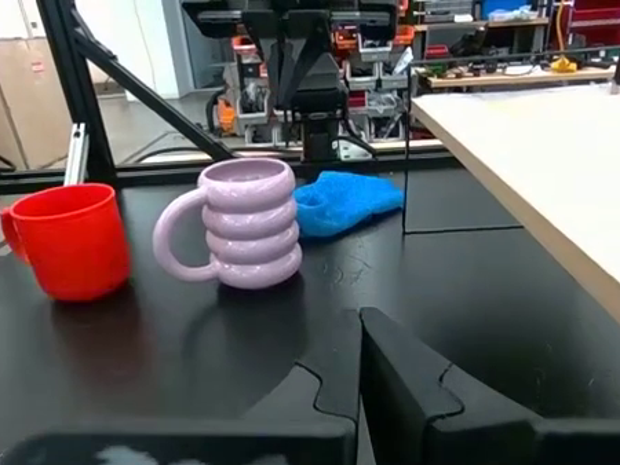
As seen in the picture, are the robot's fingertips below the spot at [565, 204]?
Yes.
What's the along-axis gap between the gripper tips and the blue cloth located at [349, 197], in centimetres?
Around 44.0 cm forward.
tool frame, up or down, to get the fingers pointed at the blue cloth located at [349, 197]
It's down.
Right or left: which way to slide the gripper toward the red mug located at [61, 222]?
Pretty sure it's left.
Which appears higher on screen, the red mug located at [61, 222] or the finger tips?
In the frame, the red mug located at [61, 222] appears higher than the finger tips.
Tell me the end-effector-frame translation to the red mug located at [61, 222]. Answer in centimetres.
Move the gripper 22.1 cm left, 5.3 cm down and 25.8 cm forward.
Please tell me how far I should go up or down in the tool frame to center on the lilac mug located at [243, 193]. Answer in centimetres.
It's 3.0 cm down in the gripper's frame.
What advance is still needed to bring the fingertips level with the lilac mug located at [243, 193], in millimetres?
About 266 mm, forward only.
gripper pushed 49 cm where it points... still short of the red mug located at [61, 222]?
No
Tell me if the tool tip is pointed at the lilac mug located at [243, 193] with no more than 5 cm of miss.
No
